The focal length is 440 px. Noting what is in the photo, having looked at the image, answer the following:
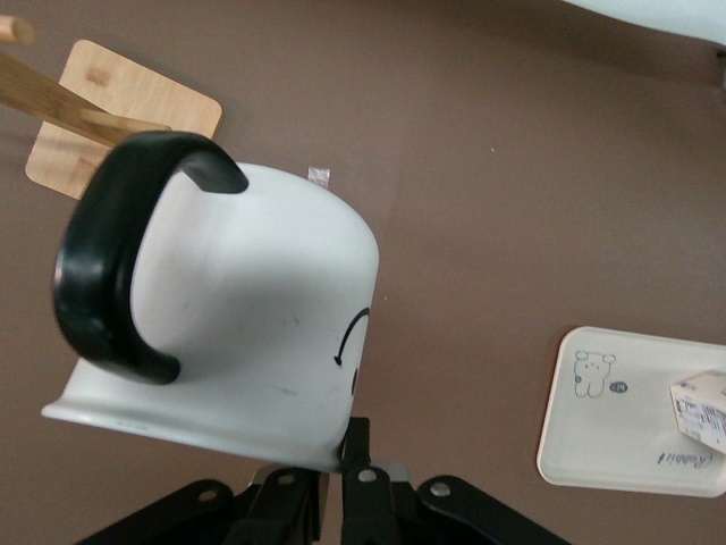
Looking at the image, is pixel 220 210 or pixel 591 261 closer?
pixel 220 210

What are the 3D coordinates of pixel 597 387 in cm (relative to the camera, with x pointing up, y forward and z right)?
(-14.9, 58.9, 31.1)

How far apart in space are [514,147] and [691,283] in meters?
0.314

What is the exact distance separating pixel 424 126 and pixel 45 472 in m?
0.602

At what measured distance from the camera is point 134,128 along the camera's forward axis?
0.350 m

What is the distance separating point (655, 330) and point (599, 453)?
0.604ft

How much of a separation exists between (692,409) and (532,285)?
27.2 cm

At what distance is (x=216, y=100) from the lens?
48.6cm

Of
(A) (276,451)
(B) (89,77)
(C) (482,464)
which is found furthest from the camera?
(C) (482,464)

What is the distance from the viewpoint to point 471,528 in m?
0.095

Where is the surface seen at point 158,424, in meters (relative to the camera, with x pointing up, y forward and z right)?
(-0.034, 0.102, -0.049)

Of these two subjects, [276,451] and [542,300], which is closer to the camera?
[276,451]

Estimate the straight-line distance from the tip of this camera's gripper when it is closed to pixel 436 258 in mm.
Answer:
399

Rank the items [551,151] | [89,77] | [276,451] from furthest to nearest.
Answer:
[551,151]
[89,77]
[276,451]

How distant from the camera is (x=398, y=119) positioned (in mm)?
517

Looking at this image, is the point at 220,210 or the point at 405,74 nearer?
the point at 220,210

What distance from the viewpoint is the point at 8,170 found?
1.537 feet

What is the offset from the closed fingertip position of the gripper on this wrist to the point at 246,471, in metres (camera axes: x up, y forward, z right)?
(-0.177, 0.374, -0.138)

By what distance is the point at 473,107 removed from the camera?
52.6cm

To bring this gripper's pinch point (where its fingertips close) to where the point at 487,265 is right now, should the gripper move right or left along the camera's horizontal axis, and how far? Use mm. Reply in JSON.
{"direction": "right", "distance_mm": 161}

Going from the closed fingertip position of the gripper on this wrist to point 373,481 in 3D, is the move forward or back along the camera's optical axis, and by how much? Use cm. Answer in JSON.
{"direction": "back", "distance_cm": 4.9}

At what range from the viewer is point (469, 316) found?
1.823 ft

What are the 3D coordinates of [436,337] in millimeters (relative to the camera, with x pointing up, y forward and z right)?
(-76, 553, 87)

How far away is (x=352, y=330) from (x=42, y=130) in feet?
1.630

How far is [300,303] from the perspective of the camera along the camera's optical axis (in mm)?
125

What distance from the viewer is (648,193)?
569mm

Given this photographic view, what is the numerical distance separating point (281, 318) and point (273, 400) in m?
0.022
